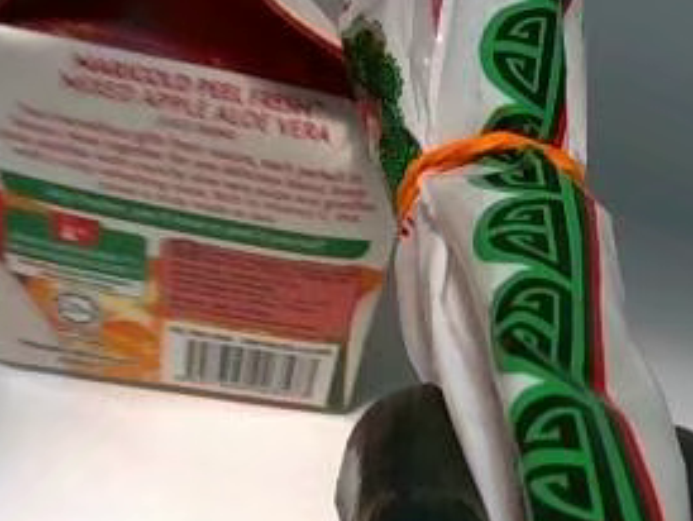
Say the depth of the rolled packet @ column 529, row 307.
=> 7.5 cm.
please estimate depth for the spot at pixel column 39, row 294
=> 17.2 cm.
How far are the spot at pixel column 104, row 350 and the rolled packet @ column 529, row 307 from each other?
=> 11.9 cm.
